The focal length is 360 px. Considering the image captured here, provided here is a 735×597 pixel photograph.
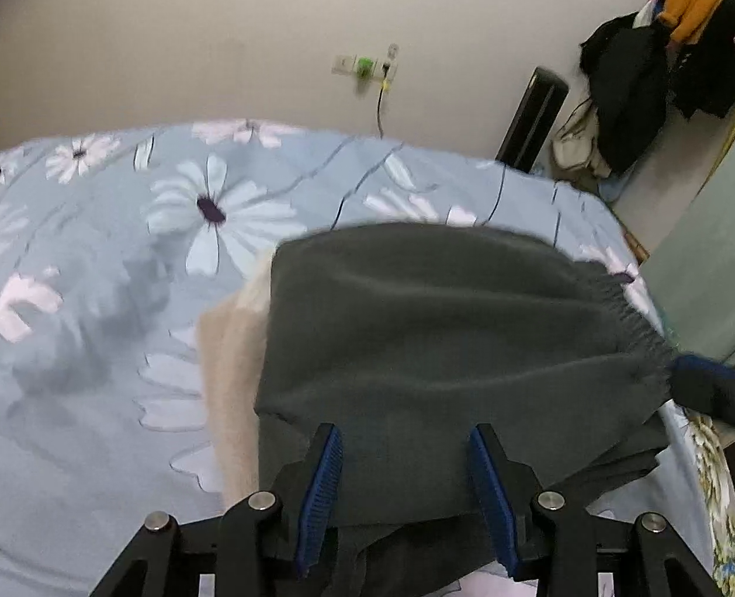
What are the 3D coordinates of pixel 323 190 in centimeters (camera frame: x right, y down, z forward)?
(-5.2, -12.6, 40.7)

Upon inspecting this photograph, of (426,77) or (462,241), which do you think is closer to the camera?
(462,241)

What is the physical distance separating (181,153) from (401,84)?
1174 mm

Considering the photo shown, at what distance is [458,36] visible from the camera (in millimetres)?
1132

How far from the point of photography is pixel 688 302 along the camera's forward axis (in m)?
0.82

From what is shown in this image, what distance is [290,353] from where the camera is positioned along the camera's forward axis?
0.490ft

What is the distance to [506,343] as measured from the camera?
15.8 cm

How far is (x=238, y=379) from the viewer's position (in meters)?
0.19

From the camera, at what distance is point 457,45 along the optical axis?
115.9cm

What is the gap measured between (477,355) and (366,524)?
0.280ft

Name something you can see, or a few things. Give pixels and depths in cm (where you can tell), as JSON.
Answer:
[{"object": "folded dark grey garment", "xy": [451, 337], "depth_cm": 15.4}, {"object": "wall socket", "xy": [366, 66], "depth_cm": 124.7}, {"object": "beige garment", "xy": [229, 378], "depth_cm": 19.0}, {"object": "blue flowered bed cover", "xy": [83, 408]}]

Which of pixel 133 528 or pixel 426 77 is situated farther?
pixel 426 77

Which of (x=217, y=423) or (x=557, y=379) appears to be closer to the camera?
(x=557, y=379)

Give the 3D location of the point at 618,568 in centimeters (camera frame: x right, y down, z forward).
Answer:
(5.6, 6.0, 4.9)

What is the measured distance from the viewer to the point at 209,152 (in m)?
0.42

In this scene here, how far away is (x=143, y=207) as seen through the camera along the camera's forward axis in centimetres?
33.2

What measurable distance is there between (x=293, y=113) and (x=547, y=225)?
1.28 m

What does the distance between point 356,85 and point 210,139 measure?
108.3 centimetres
